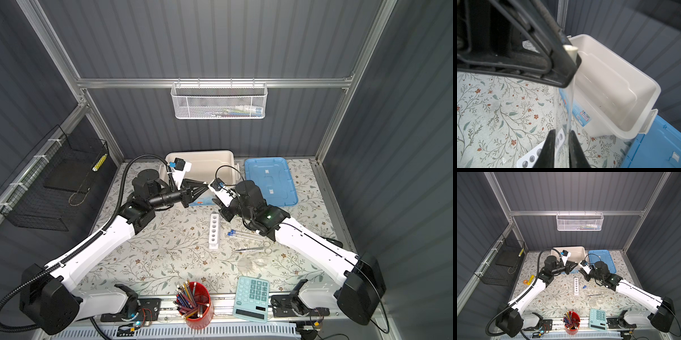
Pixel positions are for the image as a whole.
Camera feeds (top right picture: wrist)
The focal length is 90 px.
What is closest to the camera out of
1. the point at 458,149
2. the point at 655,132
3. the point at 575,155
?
the point at 575,155

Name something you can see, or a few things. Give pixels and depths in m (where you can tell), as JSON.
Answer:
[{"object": "white rack", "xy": [534, 154], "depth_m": 0.244}, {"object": "clear tube", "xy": [570, 101]}]

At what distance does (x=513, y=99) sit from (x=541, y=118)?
0.14 meters

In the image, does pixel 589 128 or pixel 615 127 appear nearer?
pixel 615 127

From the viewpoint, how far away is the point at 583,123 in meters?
0.32

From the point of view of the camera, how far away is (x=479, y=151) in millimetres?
257

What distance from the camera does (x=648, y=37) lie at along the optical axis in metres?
0.40

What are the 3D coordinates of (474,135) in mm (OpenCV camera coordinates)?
(-296, 149, 274)

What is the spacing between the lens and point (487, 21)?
0.169 feet

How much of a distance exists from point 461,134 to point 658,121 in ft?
2.38

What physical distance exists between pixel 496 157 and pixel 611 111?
1.397 feet

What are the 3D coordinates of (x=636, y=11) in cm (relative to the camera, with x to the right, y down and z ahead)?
(26.8, -27.1, 39.3)

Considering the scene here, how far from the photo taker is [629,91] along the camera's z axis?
0.37 metres

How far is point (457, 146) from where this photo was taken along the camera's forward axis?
25.1 centimetres

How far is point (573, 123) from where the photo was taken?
35.8cm

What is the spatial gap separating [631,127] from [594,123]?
82 mm

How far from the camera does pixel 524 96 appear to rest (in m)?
0.38

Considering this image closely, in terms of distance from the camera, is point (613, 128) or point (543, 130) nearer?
point (613, 128)
